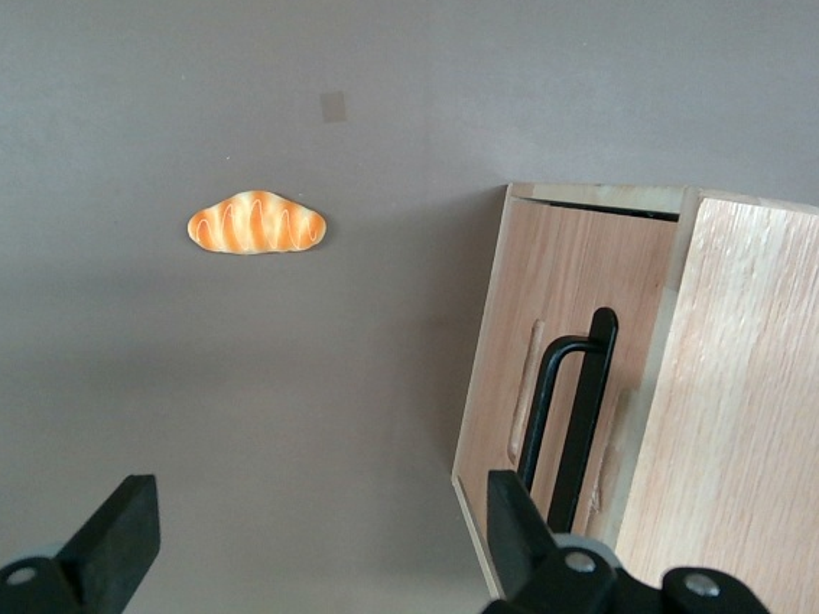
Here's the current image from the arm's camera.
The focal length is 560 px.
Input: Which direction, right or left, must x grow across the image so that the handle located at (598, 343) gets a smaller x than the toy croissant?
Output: Left
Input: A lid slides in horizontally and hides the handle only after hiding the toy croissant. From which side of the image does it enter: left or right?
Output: Left
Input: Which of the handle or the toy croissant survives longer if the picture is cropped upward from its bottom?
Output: The toy croissant
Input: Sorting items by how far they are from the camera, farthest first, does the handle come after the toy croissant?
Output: Yes
